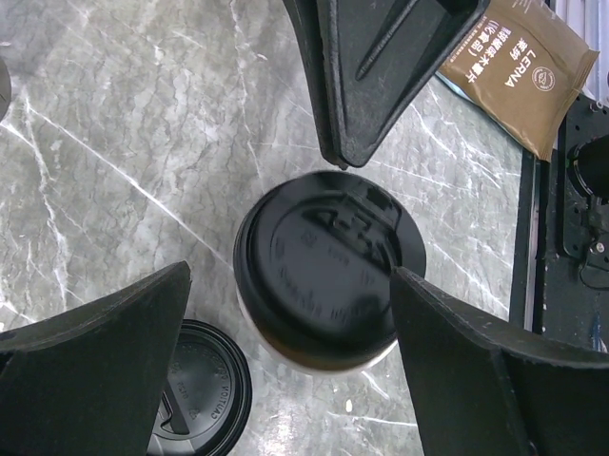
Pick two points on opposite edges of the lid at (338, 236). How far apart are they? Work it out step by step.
True span ≈ 8.2 cm
Endpoints: (290, 344), (365, 179)
Span in pixels = √((365 − 290)² + (344 − 179)²) = 181 px
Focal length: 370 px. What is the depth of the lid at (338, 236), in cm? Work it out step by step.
Distance from the camera = focal length × true span ÷ span in pixels = 370 × 8.2 ÷ 181 = 16.8 cm
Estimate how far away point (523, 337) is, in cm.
7.9
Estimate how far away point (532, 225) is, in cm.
36.5
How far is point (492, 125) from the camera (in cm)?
38.0
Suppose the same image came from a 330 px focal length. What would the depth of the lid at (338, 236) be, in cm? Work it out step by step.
Distance from the camera = focal length × true span ÷ span in pixels = 330 × 8.2 ÷ 181 = 15.0 cm
